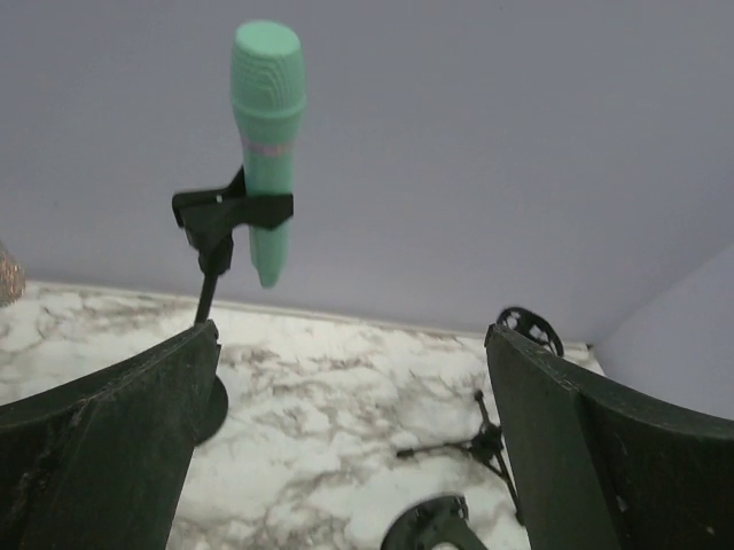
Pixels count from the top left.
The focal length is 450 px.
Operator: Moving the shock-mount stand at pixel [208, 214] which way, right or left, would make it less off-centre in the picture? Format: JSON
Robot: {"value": "right"}
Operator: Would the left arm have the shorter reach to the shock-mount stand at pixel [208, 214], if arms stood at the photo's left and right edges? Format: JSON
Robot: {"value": "yes"}
